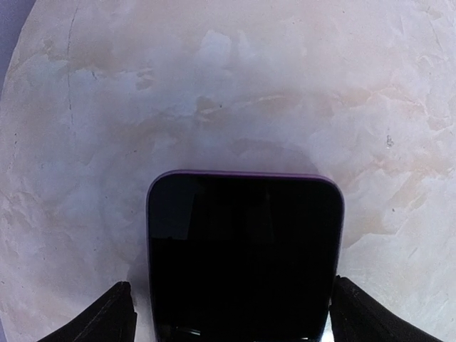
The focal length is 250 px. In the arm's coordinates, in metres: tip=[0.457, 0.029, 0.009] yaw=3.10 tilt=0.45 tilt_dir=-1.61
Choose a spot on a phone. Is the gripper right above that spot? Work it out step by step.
Phone: pixel (244, 245)
Where the gripper would land: (231, 296)
Offset right in the image ≈ 0.005 m
Offset up in the image ≈ 0.025 m
Image right, in the arm's axes = (cos(yaw), sin(yaw)) = (cos(3.10), sin(3.10)) = (-0.999, 0.042)
Image up, in the arm's axes = (-sin(yaw), cos(yaw)) = (-0.042, -0.999)
Move = offset right × image right + offset up × image up = 0.005 × (-0.999, 0.042) + 0.025 × (-0.042, -0.999) = (-0.006, -0.025) m
Target = tip + move = (0.457, 0.029) + (-0.006, -0.025) = (0.451, 0.004) m
Length of the move = √((-0.006)² + (-0.025)²) = 0.026 m
Lined up (within 0.02 m)? 0.026 ≥ 0.02, so no
